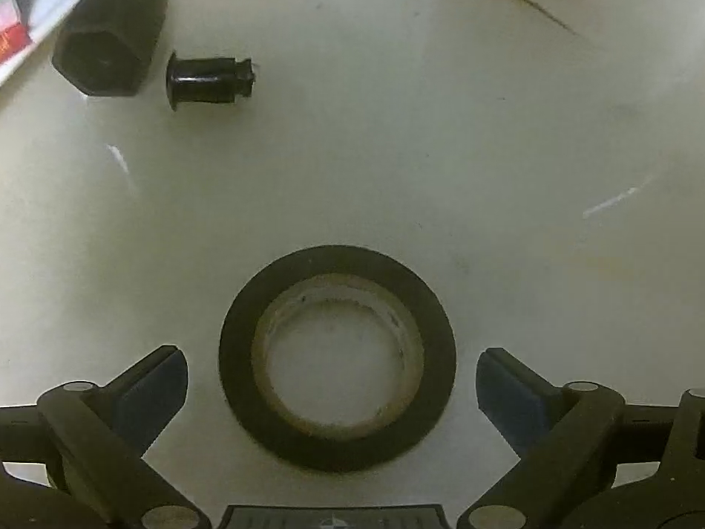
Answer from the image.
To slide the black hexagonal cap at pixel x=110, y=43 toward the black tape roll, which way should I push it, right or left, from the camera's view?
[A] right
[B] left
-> A
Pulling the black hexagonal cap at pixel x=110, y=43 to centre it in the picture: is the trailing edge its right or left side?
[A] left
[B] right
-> A
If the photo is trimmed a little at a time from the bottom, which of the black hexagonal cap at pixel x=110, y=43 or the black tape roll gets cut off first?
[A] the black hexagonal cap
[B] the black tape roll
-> B
